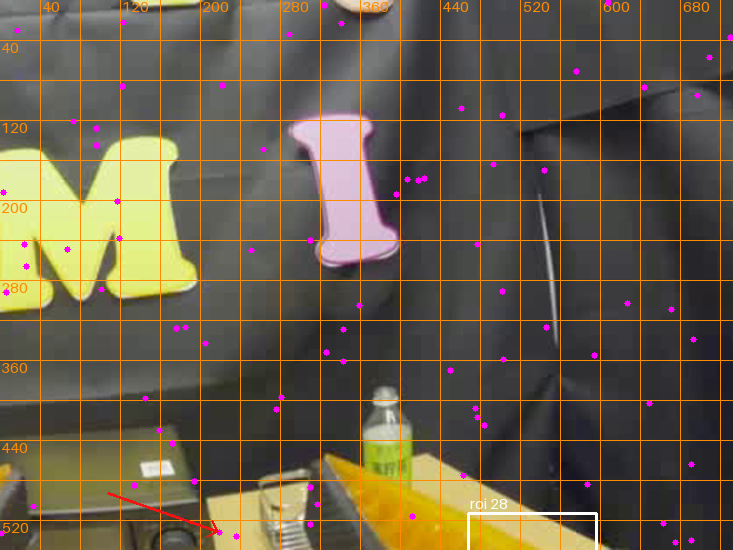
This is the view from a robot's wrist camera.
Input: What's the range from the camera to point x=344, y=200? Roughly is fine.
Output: 1022 mm
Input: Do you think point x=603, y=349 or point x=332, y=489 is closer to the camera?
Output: point x=332, y=489
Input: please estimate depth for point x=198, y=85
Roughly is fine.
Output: 968 mm
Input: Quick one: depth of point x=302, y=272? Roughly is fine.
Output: 980 mm
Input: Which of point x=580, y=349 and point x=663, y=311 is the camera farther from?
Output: point x=580, y=349
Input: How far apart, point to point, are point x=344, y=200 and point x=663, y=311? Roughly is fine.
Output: 633 mm
